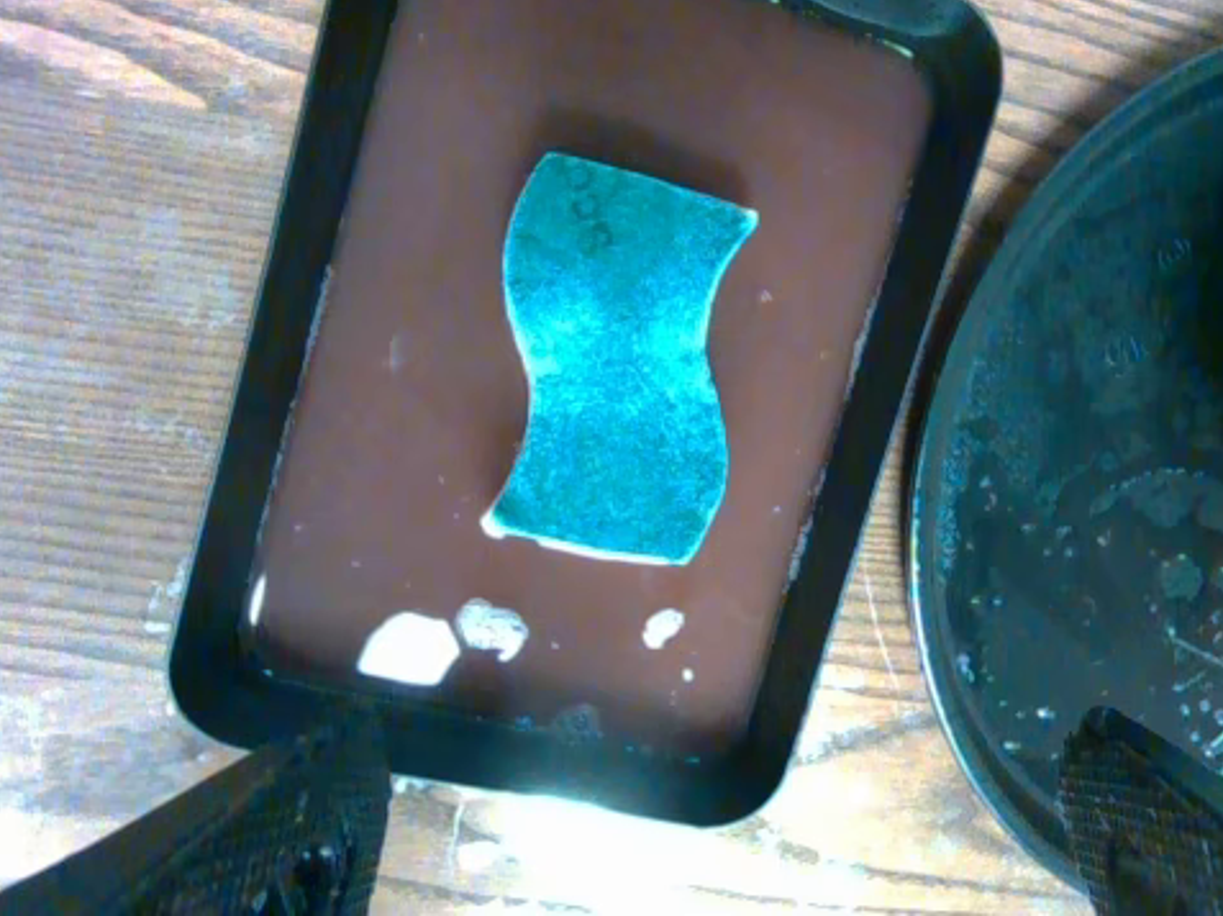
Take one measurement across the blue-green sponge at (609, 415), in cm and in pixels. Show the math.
Real size ≈ 11.6 cm
Opposite edges: (594, 551), (637, 172)
Apparent size = sqrt((637 - 594)^2 + (551 - 172)^2) = 381 px
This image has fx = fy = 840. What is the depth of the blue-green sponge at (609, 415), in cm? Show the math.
Depth = focal length * real size / apparent size = 840 * 11.6 / 381 = 25.6 cm
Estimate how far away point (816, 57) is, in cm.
27.1
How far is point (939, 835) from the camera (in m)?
0.33
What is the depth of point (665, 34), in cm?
26.1
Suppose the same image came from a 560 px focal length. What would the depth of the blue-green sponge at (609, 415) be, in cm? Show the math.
Depth = focal length * real size / apparent size = 560 * 11.6 / 381 = 17.0 cm
